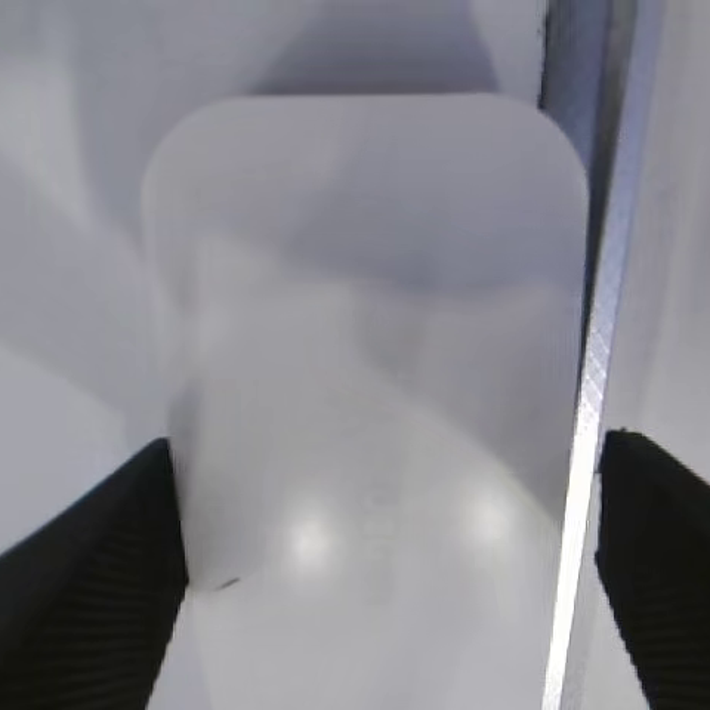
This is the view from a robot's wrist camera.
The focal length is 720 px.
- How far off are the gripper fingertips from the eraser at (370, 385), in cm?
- 2.1 cm from the fingertips.
